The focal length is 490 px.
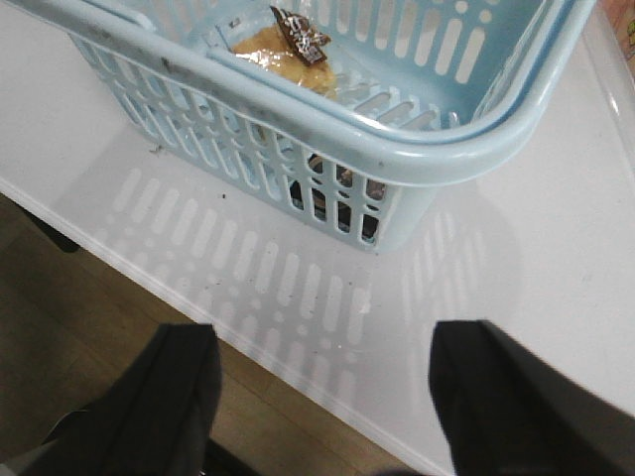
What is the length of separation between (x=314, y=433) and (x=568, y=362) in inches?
31.87

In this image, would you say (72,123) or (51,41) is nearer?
(72,123)

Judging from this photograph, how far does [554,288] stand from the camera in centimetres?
36.7

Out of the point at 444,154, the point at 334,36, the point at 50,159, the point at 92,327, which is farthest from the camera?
the point at 92,327

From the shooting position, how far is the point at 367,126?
0.202 metres

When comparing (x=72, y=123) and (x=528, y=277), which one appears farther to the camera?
(x=72, y=123)

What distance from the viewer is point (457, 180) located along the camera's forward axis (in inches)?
8.15

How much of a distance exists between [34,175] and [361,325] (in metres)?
0.296

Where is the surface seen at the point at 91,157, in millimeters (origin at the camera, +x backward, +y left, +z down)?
(-418, 189, -59)

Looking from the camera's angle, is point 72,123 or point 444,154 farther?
point 72,123

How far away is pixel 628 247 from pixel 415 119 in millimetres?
195

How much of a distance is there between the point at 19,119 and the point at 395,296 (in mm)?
360

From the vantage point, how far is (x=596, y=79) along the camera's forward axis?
45.3 centimetres

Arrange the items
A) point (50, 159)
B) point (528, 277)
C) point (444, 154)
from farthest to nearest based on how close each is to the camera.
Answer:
point (50, 159), point (528, 277), point (444, 154)

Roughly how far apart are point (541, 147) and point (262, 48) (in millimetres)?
250

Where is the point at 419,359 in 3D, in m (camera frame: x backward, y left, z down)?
(-0.346, -0.074, 0.094)

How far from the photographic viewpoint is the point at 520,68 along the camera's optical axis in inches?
8.50

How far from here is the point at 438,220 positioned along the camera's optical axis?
1.284 ft

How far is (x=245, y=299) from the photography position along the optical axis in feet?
1.194

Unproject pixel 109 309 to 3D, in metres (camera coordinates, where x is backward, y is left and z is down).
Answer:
(-1.145, 0.477, 0.194)

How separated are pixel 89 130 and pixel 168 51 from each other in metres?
0.248

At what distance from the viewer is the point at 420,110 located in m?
0.431

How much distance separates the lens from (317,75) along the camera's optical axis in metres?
0.390
